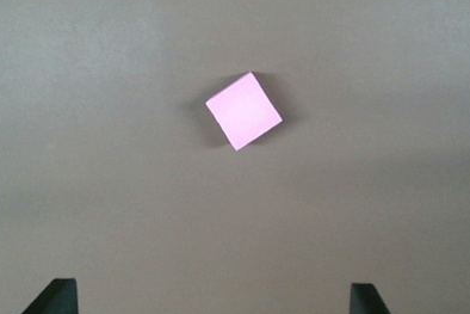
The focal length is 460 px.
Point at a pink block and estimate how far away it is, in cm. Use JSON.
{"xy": [243, 111], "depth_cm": 49.5}
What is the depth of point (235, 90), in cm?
49.2
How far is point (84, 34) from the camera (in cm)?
54.6
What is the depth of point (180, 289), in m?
0.588
